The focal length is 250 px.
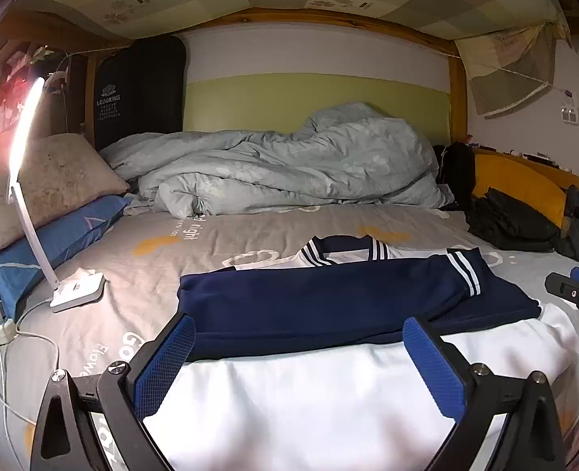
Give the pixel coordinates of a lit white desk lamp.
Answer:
(77, 288)

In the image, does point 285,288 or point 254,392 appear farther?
point 285,288

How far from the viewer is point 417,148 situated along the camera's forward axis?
77.0 centimetres

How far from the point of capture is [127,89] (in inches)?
33.31

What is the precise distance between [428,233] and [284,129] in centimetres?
80.7

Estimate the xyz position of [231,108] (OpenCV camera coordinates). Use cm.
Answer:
(-27.3, -59.4, 103.3)

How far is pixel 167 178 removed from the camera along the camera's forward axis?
0.754m

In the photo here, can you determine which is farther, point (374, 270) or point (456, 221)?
point (456, 221)

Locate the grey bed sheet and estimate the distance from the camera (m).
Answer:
[146,256], 0.524 m

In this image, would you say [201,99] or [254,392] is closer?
[254,392]

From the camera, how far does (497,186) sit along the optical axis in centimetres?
73.6

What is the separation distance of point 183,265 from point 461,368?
0.516 metres

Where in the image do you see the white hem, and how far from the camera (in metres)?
(298, 409), 0.196 metres

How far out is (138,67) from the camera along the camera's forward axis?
2.666ft

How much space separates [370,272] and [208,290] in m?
0.273

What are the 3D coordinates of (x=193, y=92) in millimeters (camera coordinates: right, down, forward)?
(-462, -683, 979)

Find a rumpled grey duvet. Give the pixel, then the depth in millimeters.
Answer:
(290, 164), 862 millimeters

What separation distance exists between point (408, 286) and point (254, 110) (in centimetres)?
101.7

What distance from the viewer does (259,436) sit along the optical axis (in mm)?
164

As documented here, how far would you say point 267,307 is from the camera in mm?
328

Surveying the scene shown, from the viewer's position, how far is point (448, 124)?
1.133 meters
